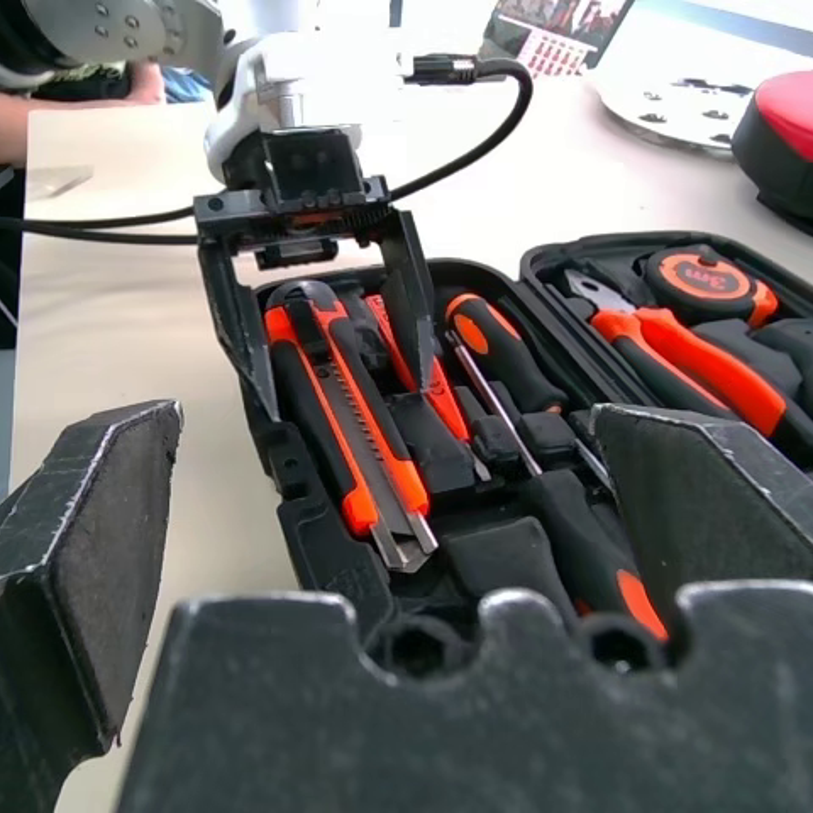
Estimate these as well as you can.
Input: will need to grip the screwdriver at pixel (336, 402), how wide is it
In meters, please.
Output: 0.030 meters
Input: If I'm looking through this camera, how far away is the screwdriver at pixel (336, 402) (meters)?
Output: 0.252 meters
